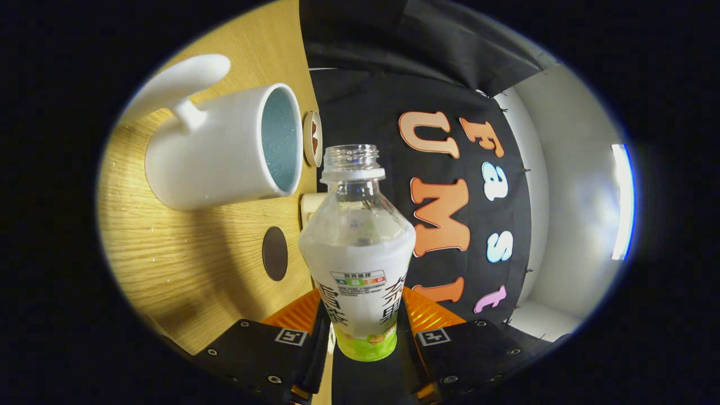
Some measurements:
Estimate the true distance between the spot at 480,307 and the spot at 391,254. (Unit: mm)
approx. 1127 mm

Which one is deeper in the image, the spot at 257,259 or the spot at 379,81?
the spot at 379,81

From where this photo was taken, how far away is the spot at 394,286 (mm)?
approx. 87 mm

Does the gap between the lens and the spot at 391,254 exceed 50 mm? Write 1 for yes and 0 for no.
1

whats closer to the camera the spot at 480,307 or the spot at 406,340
the spot at 406,340

